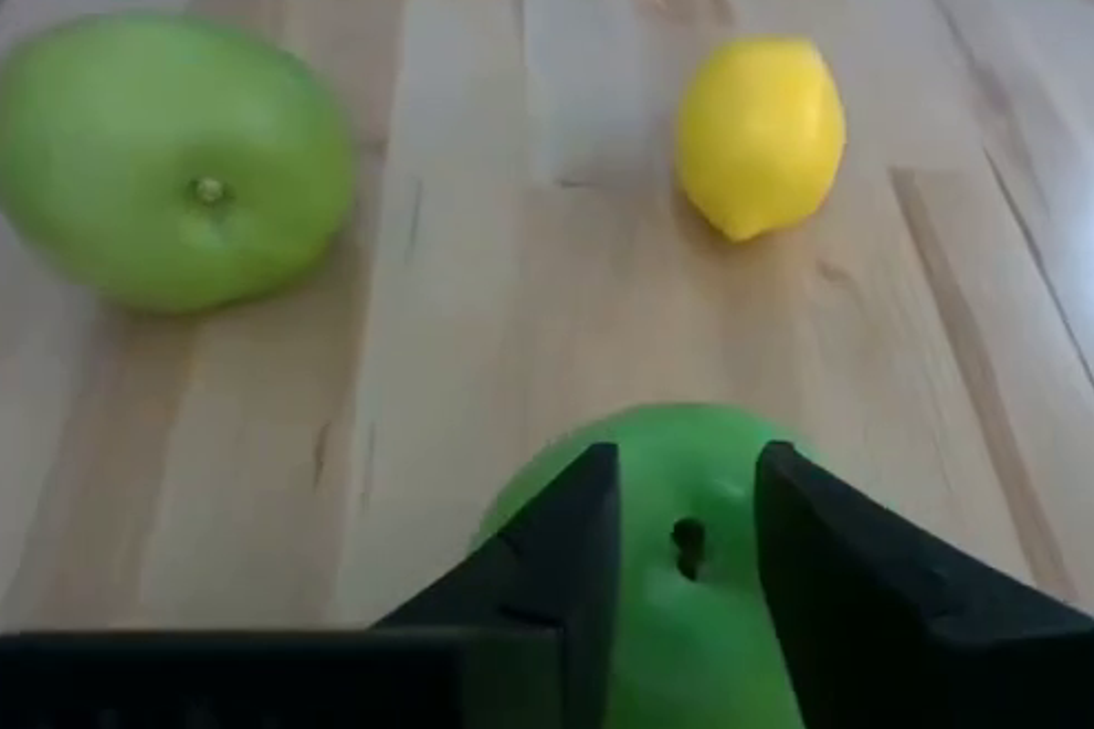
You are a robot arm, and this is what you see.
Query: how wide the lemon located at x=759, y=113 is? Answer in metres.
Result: 0.050
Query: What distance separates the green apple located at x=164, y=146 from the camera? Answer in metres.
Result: 0.161
